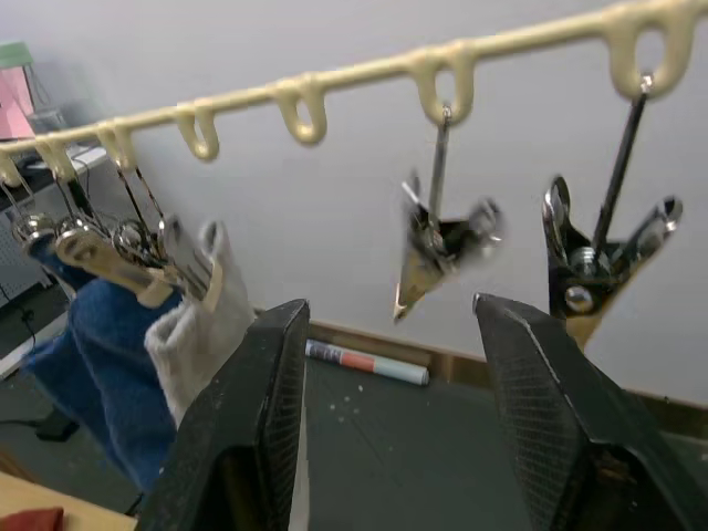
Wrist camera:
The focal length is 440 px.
I need the depth offset of the surface at <13, 122> relative to the surface at <261, 415>, please.
(A) 189 millimeters
(B) 326 millimeters
(C) 562 millimeters
(D) 970 millimeters
=> D
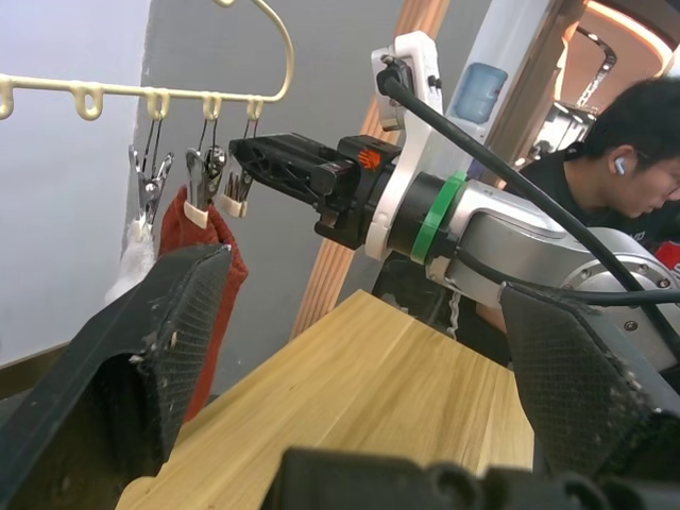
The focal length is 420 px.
I need the depth offset of the person at <627, 138> relative to the surface at <639, 268>, please.
(A) 578 millimeters
(B) 832 millimeters
=> A
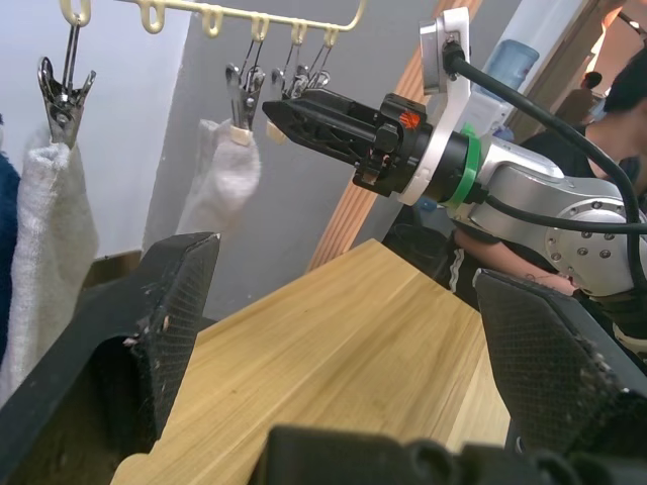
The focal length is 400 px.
I need the depth offset of the person at <619, 112> relative to the surface at <527, 409>, please.
(A) 1266 millimeters
(B) 3688 millimeters
(C) 741 millimeters
(D) 2160 millimeters
=> C
